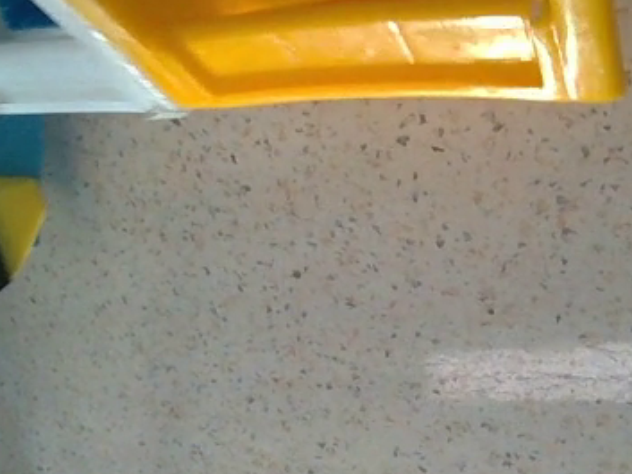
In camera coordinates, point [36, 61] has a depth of 21.9 cm.
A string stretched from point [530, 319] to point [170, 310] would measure 16.4 cm.
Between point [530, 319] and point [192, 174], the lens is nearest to point [530, 319].
